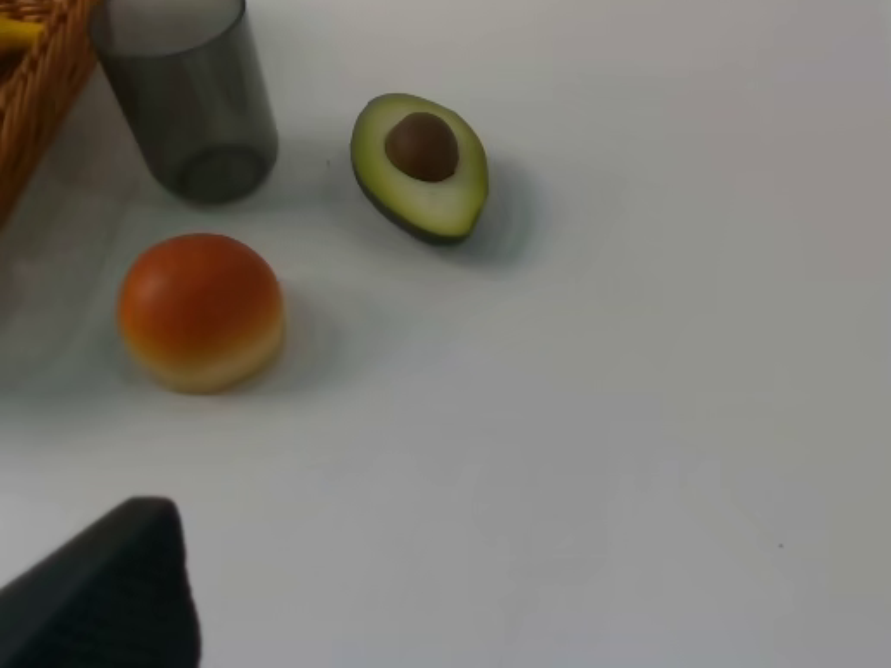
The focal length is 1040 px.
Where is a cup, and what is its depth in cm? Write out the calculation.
Location: (187, 81)
Edge pixels: (120, 104), (259, 70)
Size in the image = √((259 - 120)² + (104 - 70)²) = 143 px
Actual size ≈ 4.9 cm
Distance from the camera = focal length · actual size / size in the image = 1040 · 4.9 / 143 = 35.6 cm
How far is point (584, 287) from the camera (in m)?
0.376
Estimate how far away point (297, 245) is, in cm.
39.2
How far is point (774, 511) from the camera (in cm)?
31.5
